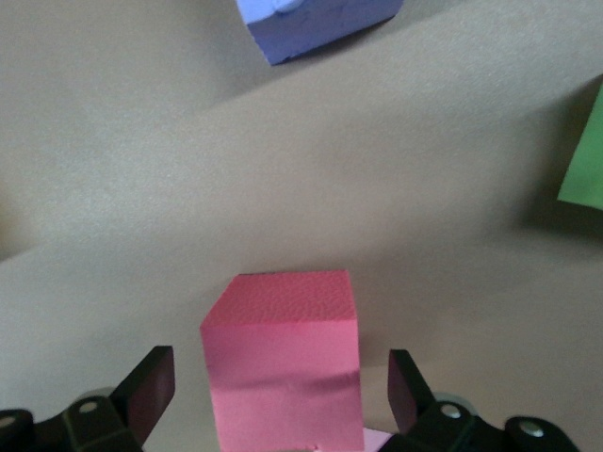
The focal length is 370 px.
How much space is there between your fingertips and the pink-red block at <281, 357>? 3.4cm
